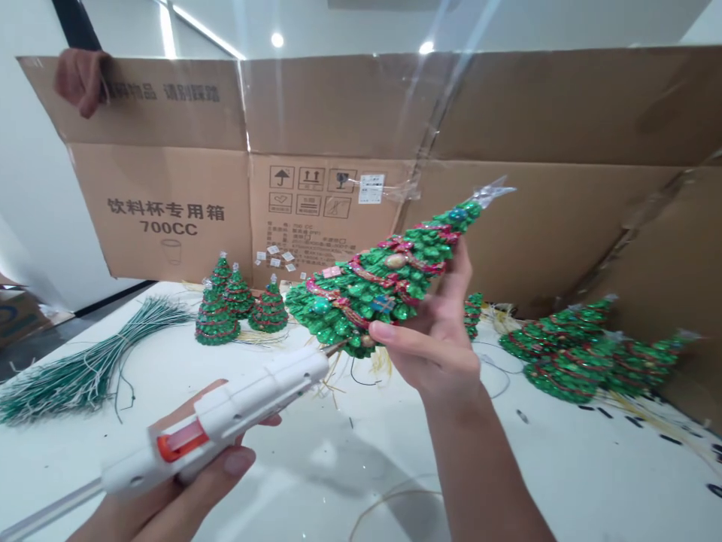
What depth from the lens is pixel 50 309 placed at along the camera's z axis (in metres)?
1.09

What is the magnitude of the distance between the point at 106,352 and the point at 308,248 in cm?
52.2

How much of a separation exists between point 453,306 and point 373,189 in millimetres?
454

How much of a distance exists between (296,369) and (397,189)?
0.54 meters

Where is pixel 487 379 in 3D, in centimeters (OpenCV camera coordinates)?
(24.1, 28.7, 55.0)

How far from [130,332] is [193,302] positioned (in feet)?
0.60

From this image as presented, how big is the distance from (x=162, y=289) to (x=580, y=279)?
3.679ft

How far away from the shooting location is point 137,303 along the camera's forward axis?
0.51 meters

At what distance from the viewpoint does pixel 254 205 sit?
0.57 meters

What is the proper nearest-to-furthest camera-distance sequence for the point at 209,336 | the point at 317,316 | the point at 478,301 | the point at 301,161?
the point at 317,316, the point at 209,336, the point at 301,161, the point at 478,301

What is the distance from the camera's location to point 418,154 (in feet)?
1.72

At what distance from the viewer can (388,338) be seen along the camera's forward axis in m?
0.17

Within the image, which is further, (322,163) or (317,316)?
(322,163)

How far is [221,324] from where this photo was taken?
0.45 meters

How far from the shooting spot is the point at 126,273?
61.4 centimetres

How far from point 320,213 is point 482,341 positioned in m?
0.59

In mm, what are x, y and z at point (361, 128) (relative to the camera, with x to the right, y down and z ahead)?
(-2, -376, 480)

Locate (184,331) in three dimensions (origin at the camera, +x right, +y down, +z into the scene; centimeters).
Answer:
(-40.6, 18.8, 46.9)

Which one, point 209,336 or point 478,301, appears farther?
point 478,301

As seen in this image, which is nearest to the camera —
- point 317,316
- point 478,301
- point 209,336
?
point 317,316

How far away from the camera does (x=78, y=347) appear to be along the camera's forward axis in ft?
1.16

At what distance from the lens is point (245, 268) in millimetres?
662
